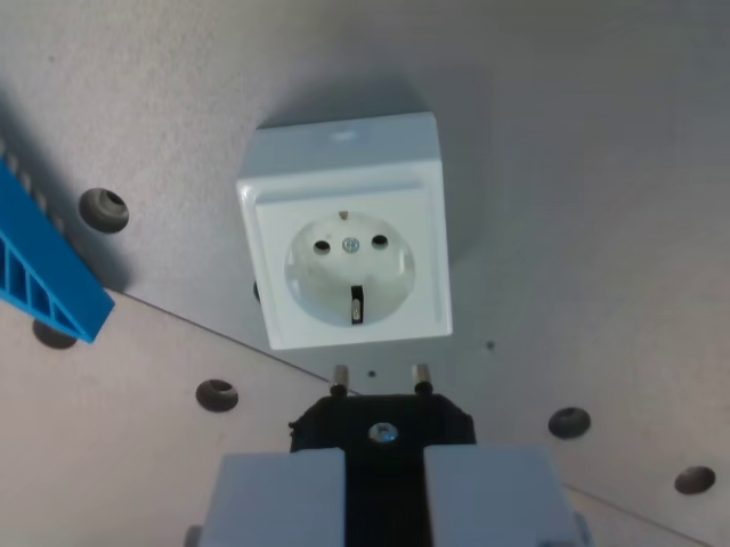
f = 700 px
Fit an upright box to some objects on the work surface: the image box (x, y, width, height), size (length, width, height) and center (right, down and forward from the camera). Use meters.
- white power socket: [237, 113, 215, 237]; [0.060, 0.058, 0.050]; [-0.004, -0.016, 0.231] m

